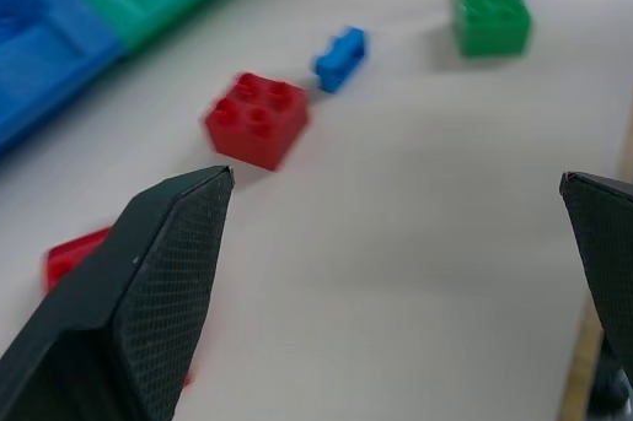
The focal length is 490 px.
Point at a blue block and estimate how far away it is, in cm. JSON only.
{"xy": [341, 61], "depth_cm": 21.9}
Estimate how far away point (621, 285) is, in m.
0.080
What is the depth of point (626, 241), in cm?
8.0
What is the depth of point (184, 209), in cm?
7.6
